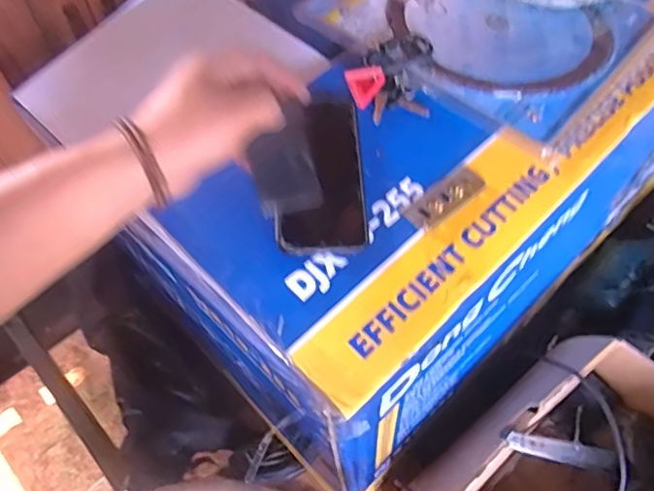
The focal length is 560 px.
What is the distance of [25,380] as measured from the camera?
176.4cm

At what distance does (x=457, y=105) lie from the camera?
0.552m

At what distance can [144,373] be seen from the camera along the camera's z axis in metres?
0.747

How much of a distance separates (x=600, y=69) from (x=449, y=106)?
0.165 meters

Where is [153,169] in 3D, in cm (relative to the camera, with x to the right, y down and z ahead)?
(-10.9, -4.8, 35.3)

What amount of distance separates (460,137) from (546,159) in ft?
0.267

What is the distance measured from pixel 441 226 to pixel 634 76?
0.931 ft

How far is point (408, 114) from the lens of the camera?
21.45 inches

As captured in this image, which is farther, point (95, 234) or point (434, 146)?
point (434, 146)

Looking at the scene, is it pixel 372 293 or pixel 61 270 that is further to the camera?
pixel 372 293

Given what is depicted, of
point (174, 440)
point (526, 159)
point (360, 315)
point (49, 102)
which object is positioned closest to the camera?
point (360, 315)

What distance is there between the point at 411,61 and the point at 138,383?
1.726 ft

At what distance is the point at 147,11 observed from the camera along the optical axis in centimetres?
66.6

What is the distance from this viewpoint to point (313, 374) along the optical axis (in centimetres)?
42.0

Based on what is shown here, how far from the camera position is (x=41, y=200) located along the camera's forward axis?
0.336m

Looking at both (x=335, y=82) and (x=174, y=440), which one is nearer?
(x=335, y=82)

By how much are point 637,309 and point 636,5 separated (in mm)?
459

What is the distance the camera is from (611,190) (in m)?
0.747

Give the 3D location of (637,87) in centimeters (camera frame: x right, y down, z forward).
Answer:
(31.4, -15.9, 56.5)

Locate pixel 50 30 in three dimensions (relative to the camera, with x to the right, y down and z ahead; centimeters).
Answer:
(-35.2, -27.4, 71.4)

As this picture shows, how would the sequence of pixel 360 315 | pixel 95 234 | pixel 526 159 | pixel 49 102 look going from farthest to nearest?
pixel 49 102
pixel 526 159
pixel 360 315
pixel 95 234

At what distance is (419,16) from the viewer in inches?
24.45

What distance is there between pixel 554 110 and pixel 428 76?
4.97 inches
